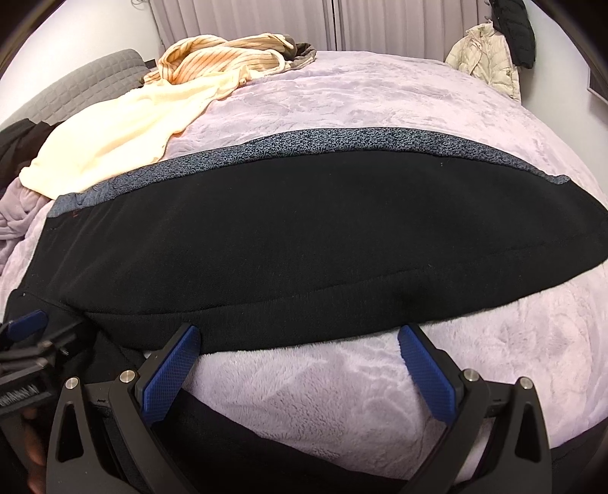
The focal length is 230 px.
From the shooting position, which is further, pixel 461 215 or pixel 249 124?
pixel 249 124

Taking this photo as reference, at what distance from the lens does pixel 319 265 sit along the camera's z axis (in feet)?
0.38

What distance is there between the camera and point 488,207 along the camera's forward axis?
12.2 centimetres

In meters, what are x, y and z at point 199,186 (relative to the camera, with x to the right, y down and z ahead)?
(-0.080, -0.059, 0.171)

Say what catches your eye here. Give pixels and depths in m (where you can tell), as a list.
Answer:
- striped shirt (220, 57)
- cream garment (125, 133): 0.342 m
- gray patterned cloth (342, 142): 0.170 m

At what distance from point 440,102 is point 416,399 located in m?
0.41

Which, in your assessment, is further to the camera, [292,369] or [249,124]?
[249,124]

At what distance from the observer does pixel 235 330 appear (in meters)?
0.10

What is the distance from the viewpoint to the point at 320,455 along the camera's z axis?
7.0 cm

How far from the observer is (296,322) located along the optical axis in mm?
100

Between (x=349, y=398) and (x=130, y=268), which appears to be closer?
(x=349, y=398)

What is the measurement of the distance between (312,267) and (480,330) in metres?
0.09

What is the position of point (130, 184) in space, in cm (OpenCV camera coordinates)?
(-19.1, -8.5, 20.5)

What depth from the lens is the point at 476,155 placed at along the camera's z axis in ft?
0.50

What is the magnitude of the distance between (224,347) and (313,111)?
272 mm

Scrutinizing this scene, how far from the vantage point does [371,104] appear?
24.4cm

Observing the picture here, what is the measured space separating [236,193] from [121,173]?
0.798 feet

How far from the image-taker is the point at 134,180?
0.675 feet
